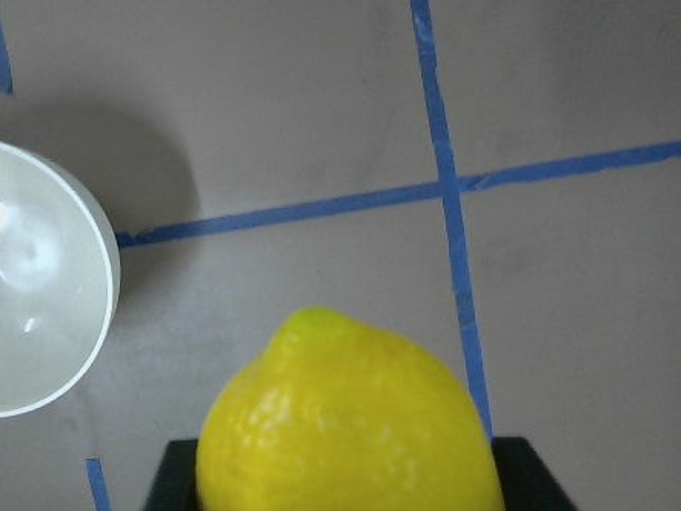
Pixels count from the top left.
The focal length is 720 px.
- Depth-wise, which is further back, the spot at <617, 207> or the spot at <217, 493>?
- The spot at <617, 207> lies farther out.
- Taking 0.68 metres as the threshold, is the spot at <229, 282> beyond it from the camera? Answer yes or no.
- no
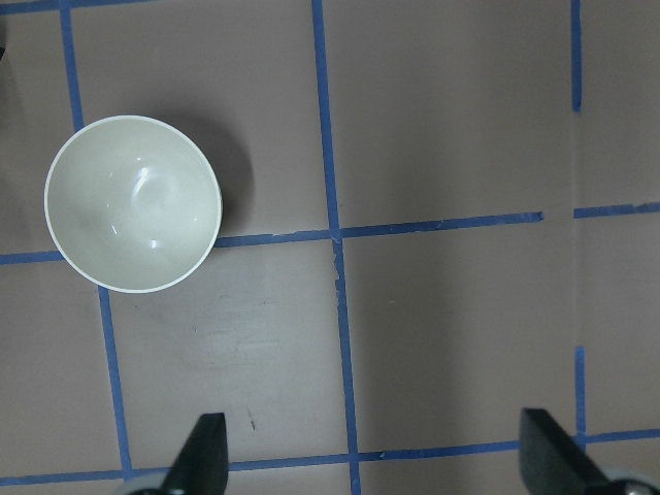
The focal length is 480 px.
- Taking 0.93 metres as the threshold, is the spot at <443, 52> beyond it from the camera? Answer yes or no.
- no
